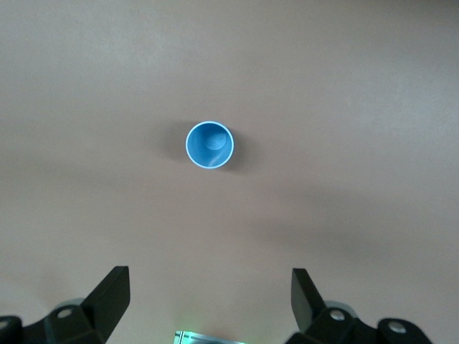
The distance between the camera and the light-blue cup at x=209, y=145 comes out to 56cm.
Aligning the claw with the light-blue cup at x=209, y=145 in the gripper frame takes 3cm left and 7cm up.
